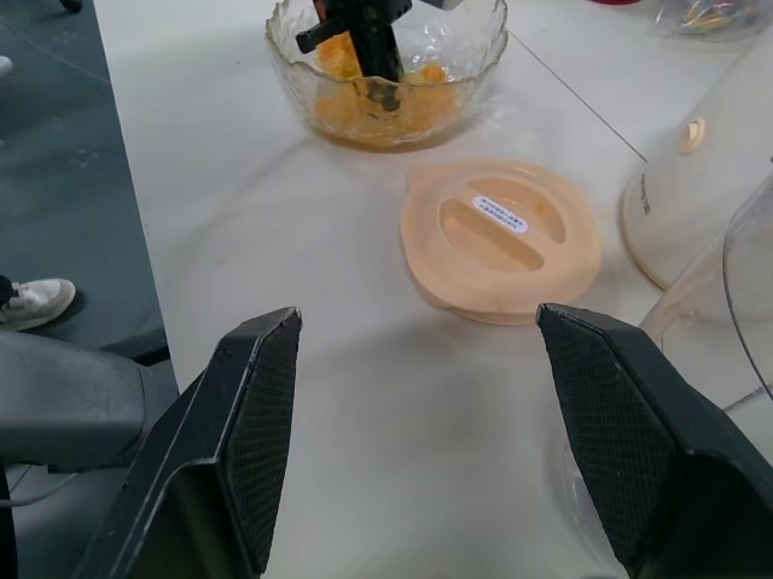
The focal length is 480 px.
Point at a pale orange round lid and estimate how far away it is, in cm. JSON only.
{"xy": [500, 234], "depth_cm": 28.8}
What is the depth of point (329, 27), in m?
0.320
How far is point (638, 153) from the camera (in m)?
0.380
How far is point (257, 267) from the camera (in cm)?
29.7
